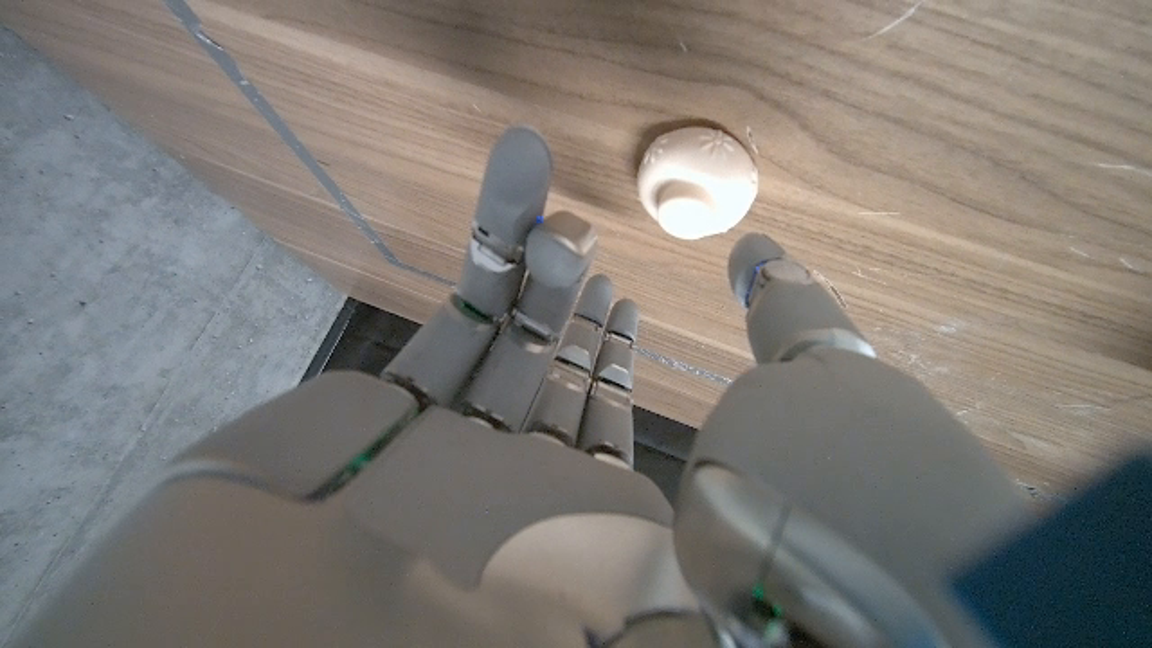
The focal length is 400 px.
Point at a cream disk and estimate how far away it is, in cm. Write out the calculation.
Location: (701, 180)
Endpoints: (640, 196), (755, 167)
Size in pixels = √((755 − 640)² + (196 − 167)²) = 119 px
Actual size ≈ 4.7 cm
Distance = focal length × actual size ÷ size in pixels = 400 × 4.7 ÷ 119 = 15.8 cm
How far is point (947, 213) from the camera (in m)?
0.156
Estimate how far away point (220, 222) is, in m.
0.477
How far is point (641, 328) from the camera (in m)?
0.360
